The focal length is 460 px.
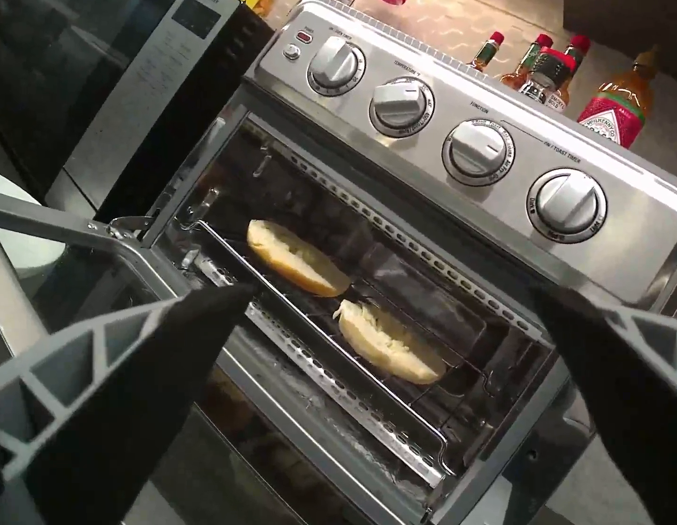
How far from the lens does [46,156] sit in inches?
19.56

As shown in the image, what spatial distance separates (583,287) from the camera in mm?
274

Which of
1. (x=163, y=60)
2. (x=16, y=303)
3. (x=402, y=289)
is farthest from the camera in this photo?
(x=163, y=60)

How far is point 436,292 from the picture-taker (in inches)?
13.49

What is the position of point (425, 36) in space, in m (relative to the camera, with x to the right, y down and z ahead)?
(0.146, -0.386, 0.731)

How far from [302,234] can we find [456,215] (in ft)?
0.48

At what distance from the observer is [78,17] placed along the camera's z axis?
0.51m

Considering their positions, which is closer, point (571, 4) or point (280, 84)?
point (280, 84)

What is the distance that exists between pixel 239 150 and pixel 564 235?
0.932 ft

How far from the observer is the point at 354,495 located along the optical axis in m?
0.31

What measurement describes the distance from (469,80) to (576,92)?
39.7 centimetres

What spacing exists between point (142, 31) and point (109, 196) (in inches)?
7.07

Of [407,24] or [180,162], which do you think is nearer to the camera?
[180,162]

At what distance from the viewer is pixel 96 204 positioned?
450mm

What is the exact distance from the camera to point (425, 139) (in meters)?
0.32

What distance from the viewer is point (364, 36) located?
0.36 m

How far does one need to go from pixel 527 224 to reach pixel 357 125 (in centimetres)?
14.9

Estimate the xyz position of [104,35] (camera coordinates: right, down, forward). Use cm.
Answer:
(-27.1, -24.9, 48.4)

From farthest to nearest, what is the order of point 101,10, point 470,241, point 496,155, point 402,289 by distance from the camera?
point 101,10, point 402,289, point 470,241, point 496,155

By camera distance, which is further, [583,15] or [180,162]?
[583,15]

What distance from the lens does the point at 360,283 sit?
0.38m

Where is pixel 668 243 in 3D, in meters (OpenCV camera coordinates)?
(0.201, -0.006, 0.254)

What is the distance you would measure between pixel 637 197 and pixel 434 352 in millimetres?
182
